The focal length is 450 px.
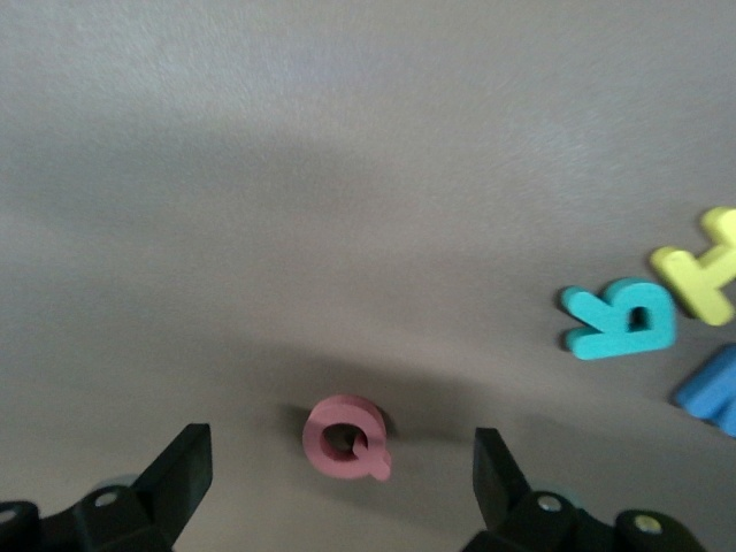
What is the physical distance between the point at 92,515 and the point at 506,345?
0.440ft

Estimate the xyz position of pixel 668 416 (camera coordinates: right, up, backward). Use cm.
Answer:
(11.3, -5.2, -16.8)

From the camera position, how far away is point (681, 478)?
174 millimetres

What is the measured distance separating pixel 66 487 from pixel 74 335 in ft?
0.237

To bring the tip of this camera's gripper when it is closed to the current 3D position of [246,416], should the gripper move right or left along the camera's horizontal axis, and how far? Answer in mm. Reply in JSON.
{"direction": "left", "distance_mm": 40}

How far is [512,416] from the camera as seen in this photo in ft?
0.566

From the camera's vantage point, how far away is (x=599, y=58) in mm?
142

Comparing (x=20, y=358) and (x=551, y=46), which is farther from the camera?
(x=20, y=358)

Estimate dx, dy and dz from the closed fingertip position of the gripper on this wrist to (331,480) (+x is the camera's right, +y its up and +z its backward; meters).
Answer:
(-0.006, -0.020, -0.020)

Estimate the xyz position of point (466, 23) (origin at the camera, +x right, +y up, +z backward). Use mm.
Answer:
(31, 83, -143)

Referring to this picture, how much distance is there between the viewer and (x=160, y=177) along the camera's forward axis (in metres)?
0.160

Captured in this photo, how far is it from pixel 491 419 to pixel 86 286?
16.5cm

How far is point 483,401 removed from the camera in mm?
172

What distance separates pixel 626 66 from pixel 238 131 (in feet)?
0.427

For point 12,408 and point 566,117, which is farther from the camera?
point 12,408

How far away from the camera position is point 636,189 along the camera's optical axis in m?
0.151

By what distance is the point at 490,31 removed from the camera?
143mm

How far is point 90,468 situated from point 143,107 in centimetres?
15.2

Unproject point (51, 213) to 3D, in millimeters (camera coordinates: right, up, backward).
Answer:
(-120, 25, -166)

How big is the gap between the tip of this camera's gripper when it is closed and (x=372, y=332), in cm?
4.4

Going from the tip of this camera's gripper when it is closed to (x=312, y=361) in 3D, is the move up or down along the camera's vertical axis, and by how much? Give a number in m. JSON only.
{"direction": "up", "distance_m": 0.031}

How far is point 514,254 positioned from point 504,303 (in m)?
0.018

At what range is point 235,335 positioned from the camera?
17.2 cm

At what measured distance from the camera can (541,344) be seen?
16.5 cm

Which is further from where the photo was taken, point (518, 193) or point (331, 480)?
point (331, 480)
